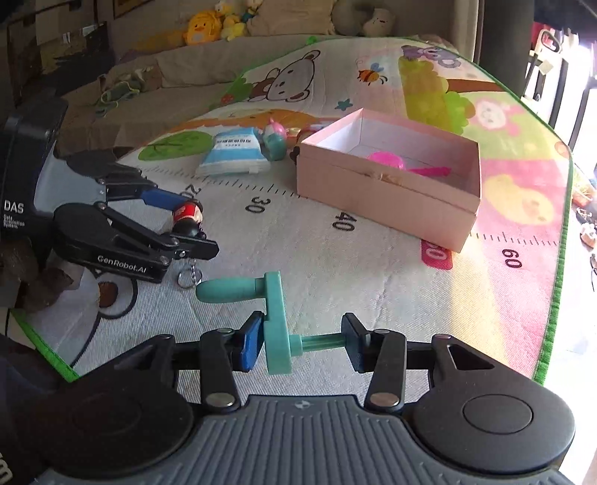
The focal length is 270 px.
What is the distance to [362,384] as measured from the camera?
0.552ft

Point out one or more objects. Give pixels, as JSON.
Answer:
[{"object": "teal crank handle", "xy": [276, 321]}]

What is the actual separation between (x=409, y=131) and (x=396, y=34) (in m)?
1.121

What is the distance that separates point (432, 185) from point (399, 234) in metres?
0.066

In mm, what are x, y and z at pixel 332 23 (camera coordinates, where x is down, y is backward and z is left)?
(-1095, -1008, -141)

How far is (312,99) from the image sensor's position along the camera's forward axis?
659 millimetres

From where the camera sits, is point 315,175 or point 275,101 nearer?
point 315,175

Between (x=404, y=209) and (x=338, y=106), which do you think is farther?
(x=338, y=106)

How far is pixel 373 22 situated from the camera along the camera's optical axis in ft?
3.144

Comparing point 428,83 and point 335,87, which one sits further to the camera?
point 335,87

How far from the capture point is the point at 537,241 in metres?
0.255

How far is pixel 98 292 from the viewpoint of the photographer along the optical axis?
211mm

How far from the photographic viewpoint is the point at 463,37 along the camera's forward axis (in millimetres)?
590

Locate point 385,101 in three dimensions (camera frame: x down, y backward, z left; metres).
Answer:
(-0.331, -0.537, -0.183)

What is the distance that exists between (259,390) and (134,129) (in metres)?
1.272

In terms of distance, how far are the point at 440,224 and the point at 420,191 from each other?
3.9cm

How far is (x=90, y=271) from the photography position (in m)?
0.228

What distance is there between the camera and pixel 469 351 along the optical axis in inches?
2.87
